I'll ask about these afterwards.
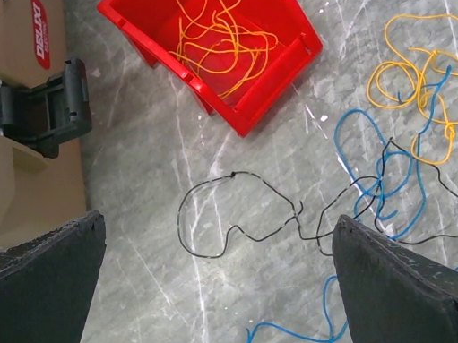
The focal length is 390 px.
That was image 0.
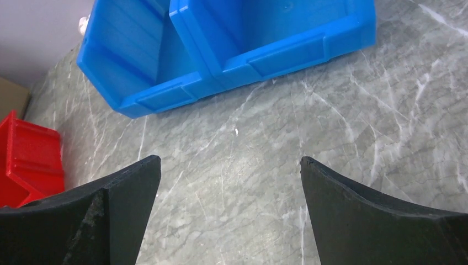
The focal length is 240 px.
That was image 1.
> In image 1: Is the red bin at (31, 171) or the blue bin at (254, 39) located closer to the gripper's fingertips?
The blue bin
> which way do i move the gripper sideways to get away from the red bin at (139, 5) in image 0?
Right
